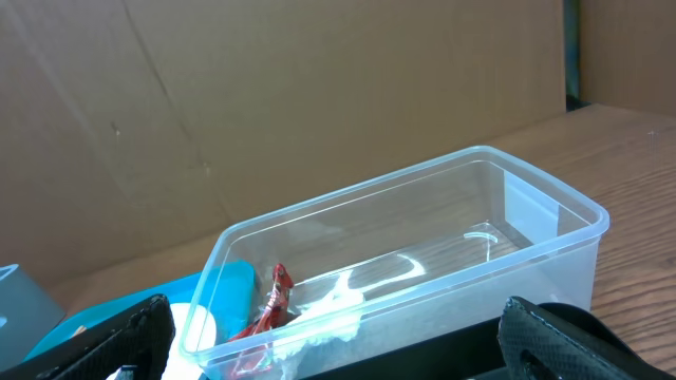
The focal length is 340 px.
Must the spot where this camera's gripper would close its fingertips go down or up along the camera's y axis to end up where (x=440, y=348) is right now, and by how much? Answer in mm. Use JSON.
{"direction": "down", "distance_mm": 83}

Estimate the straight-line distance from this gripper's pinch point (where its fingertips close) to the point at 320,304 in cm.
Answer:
30.2

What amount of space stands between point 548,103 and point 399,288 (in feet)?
1.648

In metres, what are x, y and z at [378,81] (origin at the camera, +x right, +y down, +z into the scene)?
(0.074, -0.180, 0.579)

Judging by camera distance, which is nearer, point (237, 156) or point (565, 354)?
point (565, 354)

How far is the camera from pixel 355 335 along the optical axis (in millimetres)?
240

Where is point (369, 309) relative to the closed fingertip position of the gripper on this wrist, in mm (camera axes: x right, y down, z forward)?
(23, 47, 135)

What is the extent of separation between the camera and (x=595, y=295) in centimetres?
28.8

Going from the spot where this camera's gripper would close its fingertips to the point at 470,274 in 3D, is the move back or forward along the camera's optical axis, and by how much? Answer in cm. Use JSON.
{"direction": "forward", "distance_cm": 13.0}

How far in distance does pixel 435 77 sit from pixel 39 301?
2.342 feet

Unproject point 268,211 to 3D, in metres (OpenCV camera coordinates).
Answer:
(-0.124, 0.044, 0.643)

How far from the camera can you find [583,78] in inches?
25.15

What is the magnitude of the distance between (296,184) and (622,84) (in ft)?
1.910

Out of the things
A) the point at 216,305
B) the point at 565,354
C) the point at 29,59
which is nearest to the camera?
the point at 565,354

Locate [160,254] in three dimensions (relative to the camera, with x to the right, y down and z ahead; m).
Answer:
(-0.326, 0.124, 0.635)

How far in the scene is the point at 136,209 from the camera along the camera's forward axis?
23.95 inches

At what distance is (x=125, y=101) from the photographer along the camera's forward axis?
53.9 cm

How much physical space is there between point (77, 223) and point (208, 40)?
40.0 centimetres

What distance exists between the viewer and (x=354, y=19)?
538 mm

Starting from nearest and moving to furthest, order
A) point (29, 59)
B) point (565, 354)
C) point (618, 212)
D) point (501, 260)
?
point (565, 354)
point (501, 260)
point (618, 212)
point (29, 59)

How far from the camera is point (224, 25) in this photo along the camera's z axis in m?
0.518

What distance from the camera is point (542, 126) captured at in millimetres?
624

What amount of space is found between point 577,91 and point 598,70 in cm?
5.0

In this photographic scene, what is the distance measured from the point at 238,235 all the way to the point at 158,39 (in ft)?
1.127

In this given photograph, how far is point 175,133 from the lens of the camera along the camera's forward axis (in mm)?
568

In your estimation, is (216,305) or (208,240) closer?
(216,305)

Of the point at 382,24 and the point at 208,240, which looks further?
the point at 208,240
